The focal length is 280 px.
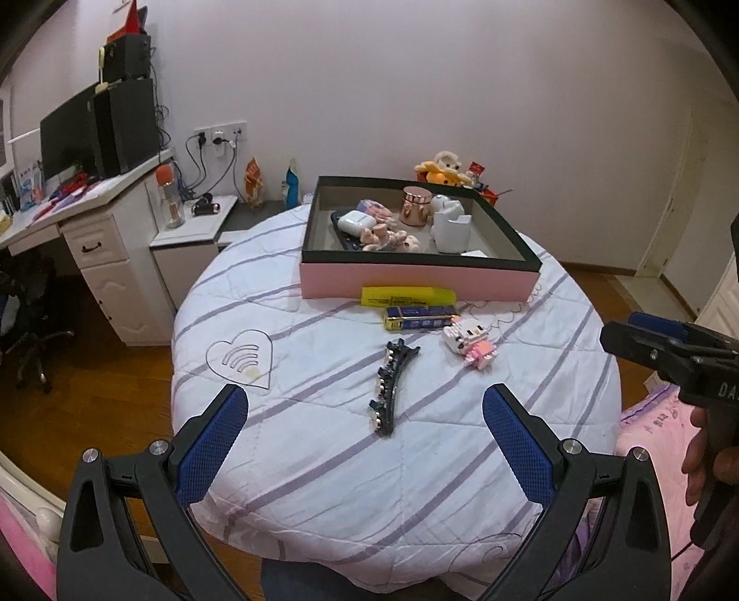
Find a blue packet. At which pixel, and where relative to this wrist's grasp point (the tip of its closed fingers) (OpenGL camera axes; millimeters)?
(419,317), offset (57, 21, -148)

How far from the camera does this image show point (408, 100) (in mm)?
991

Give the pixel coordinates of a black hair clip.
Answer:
(390,385)

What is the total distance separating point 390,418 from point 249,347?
0.14 meters

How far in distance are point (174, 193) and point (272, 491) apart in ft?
3.70

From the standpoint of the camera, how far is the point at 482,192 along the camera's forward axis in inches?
45.25

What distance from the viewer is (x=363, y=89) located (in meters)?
0.94

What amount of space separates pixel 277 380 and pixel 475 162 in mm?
1356

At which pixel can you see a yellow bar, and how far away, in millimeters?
(408, 295), 294 millimeters

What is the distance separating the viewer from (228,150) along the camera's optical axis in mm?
1019

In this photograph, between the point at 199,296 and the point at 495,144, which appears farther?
the point at 495,144

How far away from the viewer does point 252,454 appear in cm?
17.6

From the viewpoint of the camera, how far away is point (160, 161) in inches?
33.70

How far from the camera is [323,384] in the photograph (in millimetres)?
226

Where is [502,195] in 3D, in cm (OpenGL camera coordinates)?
(76.8, 59.7, -135.2)

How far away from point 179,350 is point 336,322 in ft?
0.54

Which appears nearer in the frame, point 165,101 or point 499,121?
point 165,101

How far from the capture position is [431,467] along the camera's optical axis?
0.18 metres

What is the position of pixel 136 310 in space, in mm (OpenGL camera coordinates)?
(-912, -28, -882)

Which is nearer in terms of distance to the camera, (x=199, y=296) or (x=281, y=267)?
(x=199, y=296)

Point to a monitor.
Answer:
(71, 135)
